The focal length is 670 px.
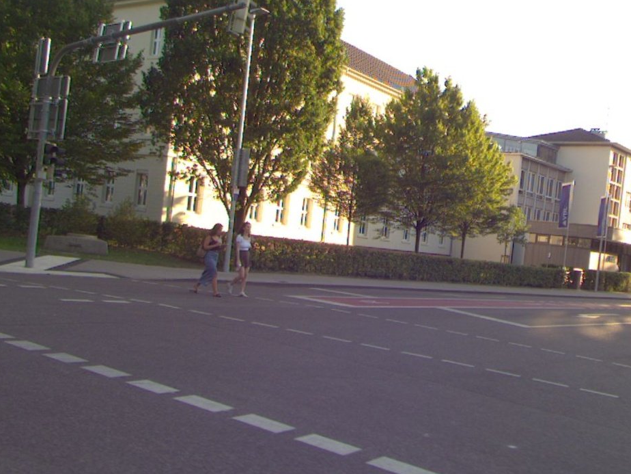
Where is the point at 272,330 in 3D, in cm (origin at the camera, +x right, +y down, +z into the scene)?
(-68, 148, 1134)

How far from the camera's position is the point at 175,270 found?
22254mm

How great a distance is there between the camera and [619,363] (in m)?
12.4

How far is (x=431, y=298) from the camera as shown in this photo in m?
23.3

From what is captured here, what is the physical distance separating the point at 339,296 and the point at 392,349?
32.7 ft

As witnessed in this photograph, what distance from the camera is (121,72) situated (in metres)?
28.0

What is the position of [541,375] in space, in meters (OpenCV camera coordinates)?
(3.40, 2.02, 9.76)

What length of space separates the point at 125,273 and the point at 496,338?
10.9 m

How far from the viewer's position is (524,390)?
8385 mm

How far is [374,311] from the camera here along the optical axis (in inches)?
640

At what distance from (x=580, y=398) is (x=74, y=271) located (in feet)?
47.9

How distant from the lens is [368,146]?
3497 cm

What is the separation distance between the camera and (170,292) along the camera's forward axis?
637 inches

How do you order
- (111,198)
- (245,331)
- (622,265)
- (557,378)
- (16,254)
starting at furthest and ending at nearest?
1. (622,265)
2. (111,198)
3. (16,254)
4. (245,331)
5. (557,378)

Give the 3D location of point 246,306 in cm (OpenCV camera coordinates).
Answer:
(-140, 140, 1455)

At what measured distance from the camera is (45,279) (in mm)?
16681

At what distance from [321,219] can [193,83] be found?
18335mm

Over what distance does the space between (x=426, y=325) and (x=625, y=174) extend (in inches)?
2368

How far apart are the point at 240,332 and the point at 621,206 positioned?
2545 inches

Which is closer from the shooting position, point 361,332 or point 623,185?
point 361,332

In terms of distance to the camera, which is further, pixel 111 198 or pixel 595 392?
pixel 111 198

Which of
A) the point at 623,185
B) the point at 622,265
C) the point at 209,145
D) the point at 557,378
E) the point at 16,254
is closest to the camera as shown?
the point at 557,378

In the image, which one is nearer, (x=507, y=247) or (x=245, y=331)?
(x=245, y=331)
